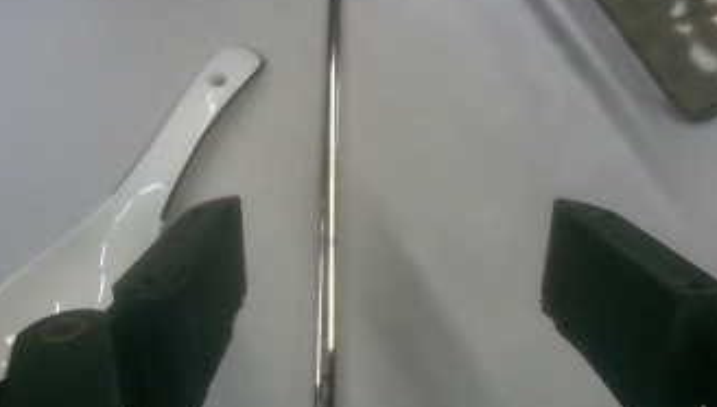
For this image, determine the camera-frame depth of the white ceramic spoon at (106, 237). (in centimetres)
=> I'd estimate 14.4 centimetres.
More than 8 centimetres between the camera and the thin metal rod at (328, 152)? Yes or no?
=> Yes
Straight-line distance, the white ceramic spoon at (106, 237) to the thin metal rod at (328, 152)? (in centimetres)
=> I get 7.6 centimetres.
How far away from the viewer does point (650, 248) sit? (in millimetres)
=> Close to 78 millimetres.
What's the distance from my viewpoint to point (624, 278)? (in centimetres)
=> About 7.6 centimetres.
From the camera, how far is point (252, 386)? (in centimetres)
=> It's 14.8 centimetres away.
